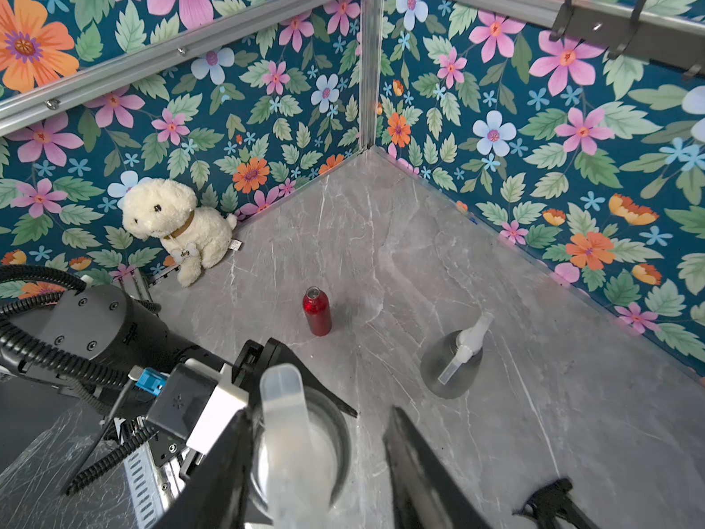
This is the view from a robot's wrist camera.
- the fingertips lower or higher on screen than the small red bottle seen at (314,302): lower
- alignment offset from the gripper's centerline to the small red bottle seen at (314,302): 0.7 cm to the right and 21.4 cm down
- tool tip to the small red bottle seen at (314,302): 42.7 cm
